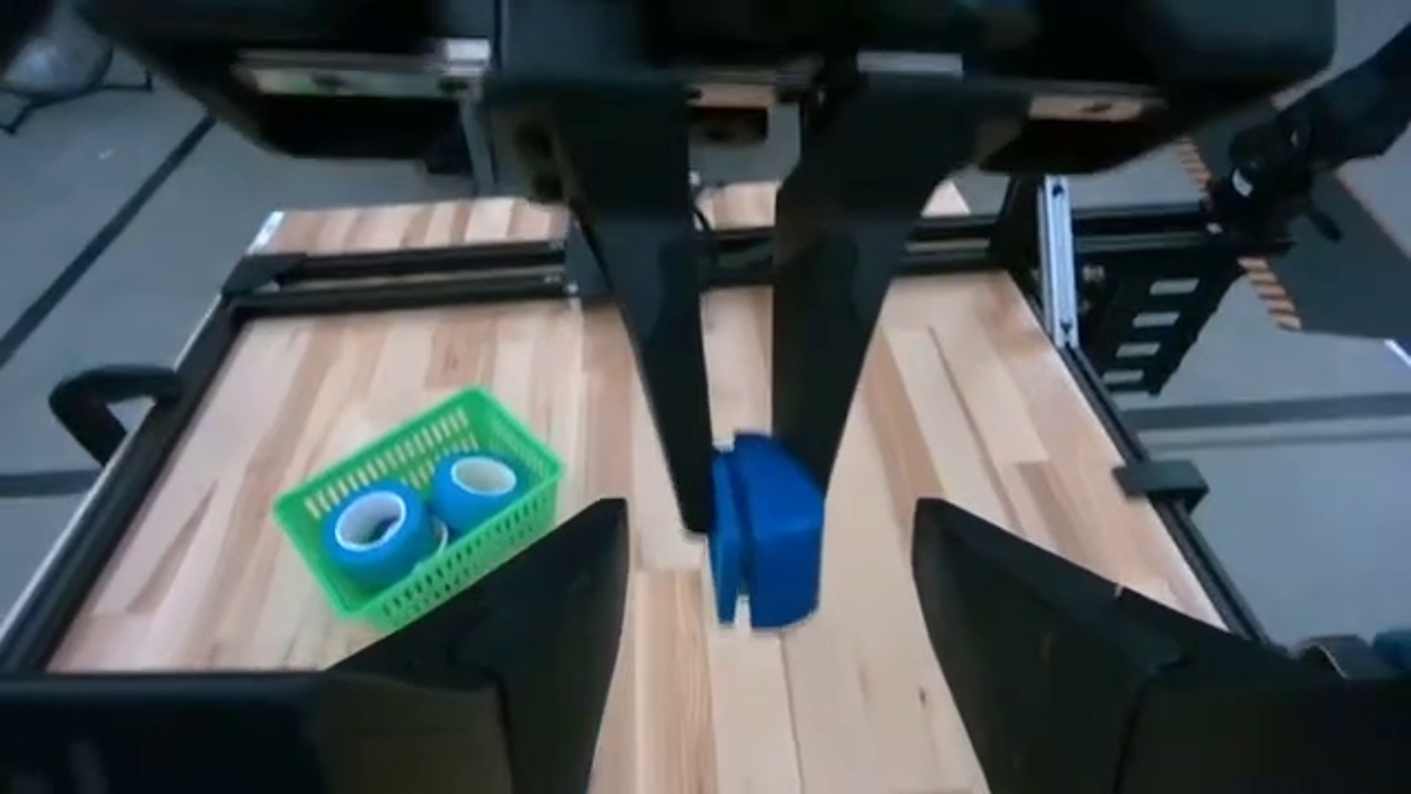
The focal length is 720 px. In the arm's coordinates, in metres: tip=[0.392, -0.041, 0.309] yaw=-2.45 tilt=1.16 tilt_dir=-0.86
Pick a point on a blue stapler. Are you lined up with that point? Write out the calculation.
Blue stapler: at (763, 530)
Spot straight below the gripper: (775, 528)
Error right in the picture ≈ -0.002 m
Error up in the picture ≈ -0.006 m
Picture right, in the arm's axes = (cos(yaw), sin(yaw)) = (cos(-2.45), sin(-2.45)) = (-0.770, -0.638)
Picture up, in the arm's axes = (-sin(yaw), cos(yaw)) = (0.638, -0.770)
Move = error right * picture right + error up * picture up = -0.002 * (-0.770, -0.638) + (-0.006) * (0.638, -0.770) = (-0.002, 0.006) m
Target = tip + move = (0.392, -0.041) + (-0.002, 0.006) = (0.390, -0.035) m
Length of the move = sqrt((-0.002)^2 + 0.006^2) = 0.006 m
Lined up (within 0.02 m)? 0.006 < 0.02, so yes
